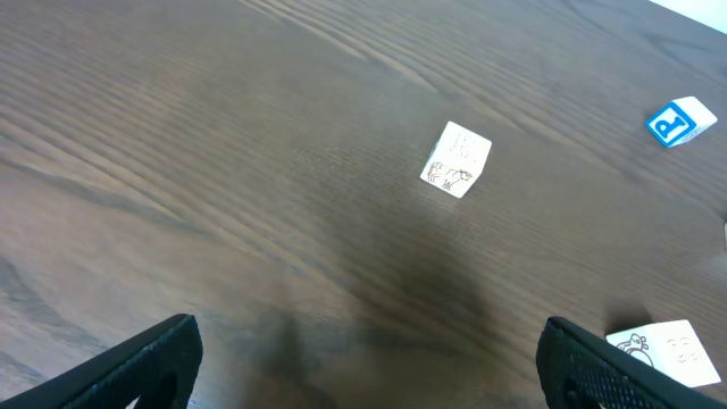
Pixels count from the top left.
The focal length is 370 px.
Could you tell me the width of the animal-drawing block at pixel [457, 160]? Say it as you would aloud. Three centimetres
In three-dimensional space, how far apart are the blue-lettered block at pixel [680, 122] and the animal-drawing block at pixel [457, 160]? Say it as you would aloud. Twenty-three centimetres
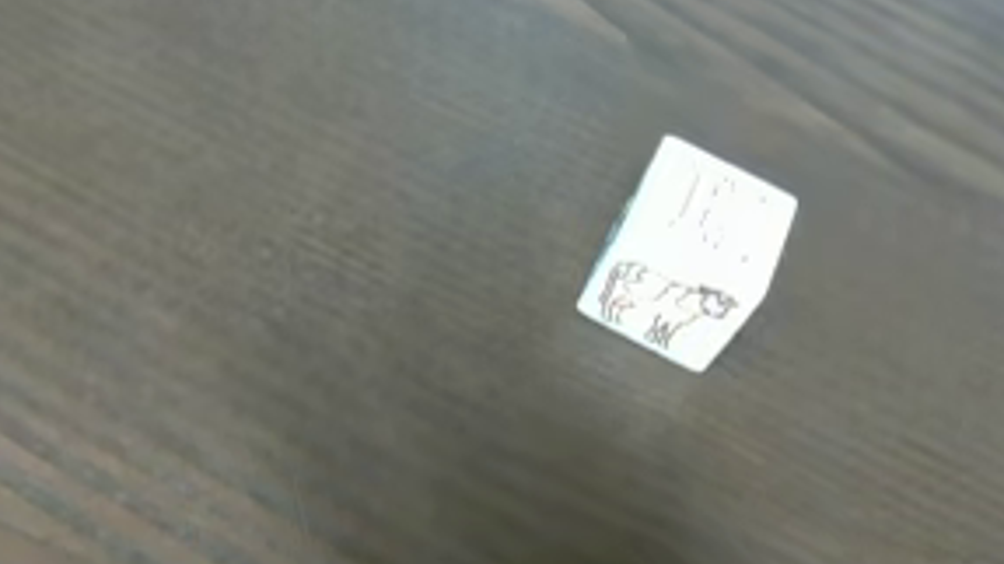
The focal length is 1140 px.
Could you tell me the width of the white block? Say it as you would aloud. Three centimetres
